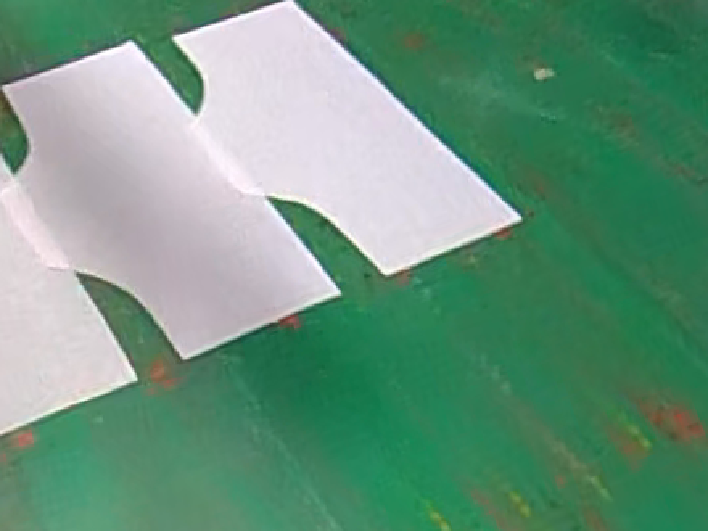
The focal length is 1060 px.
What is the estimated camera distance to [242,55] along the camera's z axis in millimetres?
903

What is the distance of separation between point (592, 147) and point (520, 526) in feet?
1.141

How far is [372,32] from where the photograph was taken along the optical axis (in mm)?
946

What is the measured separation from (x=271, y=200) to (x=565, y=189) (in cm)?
22.2

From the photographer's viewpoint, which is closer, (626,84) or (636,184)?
(636,184)

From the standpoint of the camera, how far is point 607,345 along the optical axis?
2.314ft

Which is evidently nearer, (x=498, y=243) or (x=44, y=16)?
(x=498, y=243)

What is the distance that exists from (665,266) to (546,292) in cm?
9.0

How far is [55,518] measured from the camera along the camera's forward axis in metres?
0.601

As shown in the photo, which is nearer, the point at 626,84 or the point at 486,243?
the point at 486,243

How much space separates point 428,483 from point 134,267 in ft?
0.818

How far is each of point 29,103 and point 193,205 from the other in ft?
0.583

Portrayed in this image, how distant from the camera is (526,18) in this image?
3.194 ft

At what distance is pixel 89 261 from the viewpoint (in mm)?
720

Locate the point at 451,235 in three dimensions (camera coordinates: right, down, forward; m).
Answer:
(0.070, -0.022, 0.767)

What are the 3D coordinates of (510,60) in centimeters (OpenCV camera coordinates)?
(13.6, -17.8, 92.4)

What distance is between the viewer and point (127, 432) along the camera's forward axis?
64.1 cm

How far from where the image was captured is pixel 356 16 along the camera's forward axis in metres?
0.960

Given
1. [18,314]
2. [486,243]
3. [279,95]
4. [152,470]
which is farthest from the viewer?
[279,95]

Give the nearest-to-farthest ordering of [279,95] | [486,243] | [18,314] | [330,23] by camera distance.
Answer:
[18,314]
[486,243]
[279,95]
[330,23]

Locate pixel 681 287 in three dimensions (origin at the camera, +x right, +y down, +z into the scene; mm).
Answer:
(226, 15, 744)

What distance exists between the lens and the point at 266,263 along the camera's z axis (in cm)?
74.0

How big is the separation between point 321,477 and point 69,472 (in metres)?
0.149
